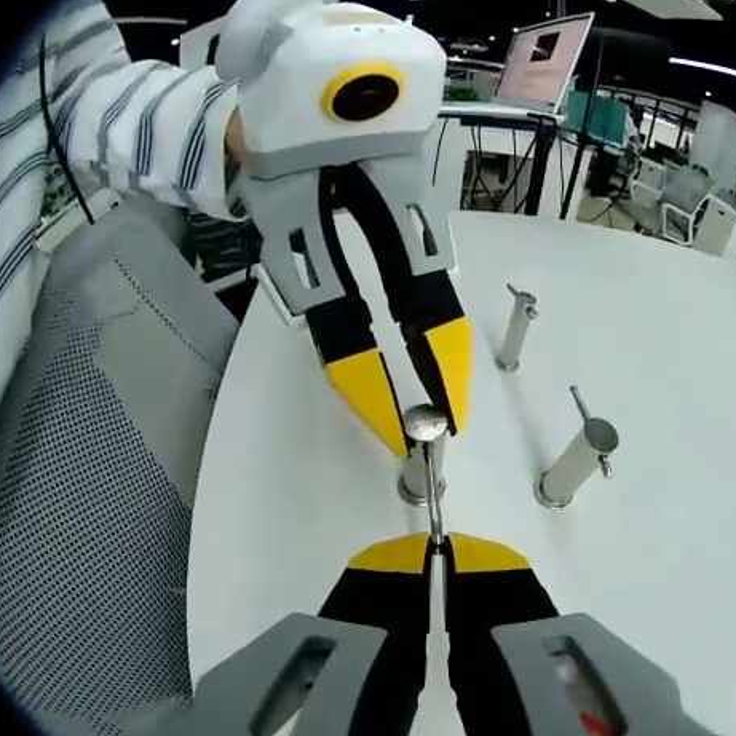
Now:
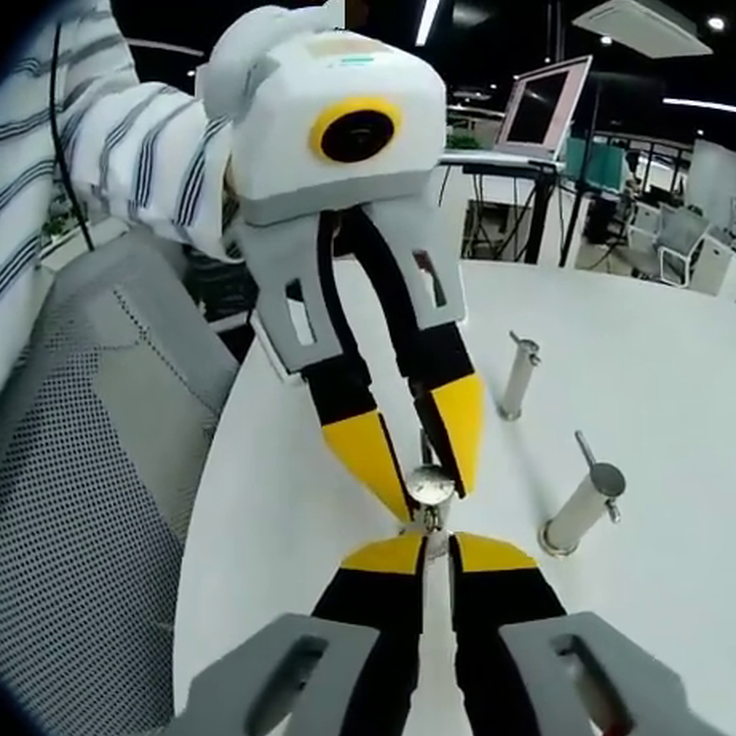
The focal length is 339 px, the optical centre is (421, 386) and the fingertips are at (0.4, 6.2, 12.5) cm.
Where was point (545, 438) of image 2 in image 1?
[541, 391]
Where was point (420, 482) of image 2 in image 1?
[416, 421]
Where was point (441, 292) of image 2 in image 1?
[432, 243]
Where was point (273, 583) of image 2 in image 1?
[283, 543]
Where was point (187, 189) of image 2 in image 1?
[188, 154]
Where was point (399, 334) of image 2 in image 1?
[392, 281]
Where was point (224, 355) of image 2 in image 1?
[223, 314]
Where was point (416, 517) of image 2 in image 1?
[413, 454]
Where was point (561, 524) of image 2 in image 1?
[556, 476]
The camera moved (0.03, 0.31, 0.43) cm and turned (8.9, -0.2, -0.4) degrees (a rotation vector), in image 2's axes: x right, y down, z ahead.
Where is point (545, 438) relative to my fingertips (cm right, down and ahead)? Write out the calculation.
Same point in image 1: (541, 391)
Lens distortion: small
With the camera's turn undone = (541, 391) rotated by (-8.9, 0.2, 0.4) degrees = (544, 445)
Parallax in y = 445 - 438 = 7 px, too small to triangulate
Estimated depth ≈ 23.7 cm
Right of the camera ≈ 9.1 cm
Down from the camera ≈ 3.8 cm
Offset = (right, down, depth) - fingertips = (9.1, 3.8, 23.7) - (0.4, 6.2, 12.5) = (8.7, -2.4, 11.2) cm
Is that point where the fingertips would close? no
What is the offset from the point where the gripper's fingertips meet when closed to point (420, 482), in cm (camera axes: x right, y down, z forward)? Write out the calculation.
Same point in image 1: (416, 421)
Lens distortion: small
With the camera's turn undone = (416, 421) rotated by (-8.9, 0.2, 0.4) degrees = (417, 475)
Parallax in y = 475 - 482 = -7 px, too small to triangulate
Estimated depth ≈ 13.1 cm
Right of the camera = (x - centre x) · depth / focal length = (420 - 421) · 13.1 / 339 = 0.0 cm
Down from the camera = (y - centre y) · depth / focal length = (482 - 386) · 13.1 / 339 = 3.7 cm
Offset = (right, down, depth) - fingertips = (0.0, 3.7, 13.1) - (0.4, 6.2, 12.5) = (-0.4, -2.5, 0.6) cm
Is that point where the fingertips would close? no
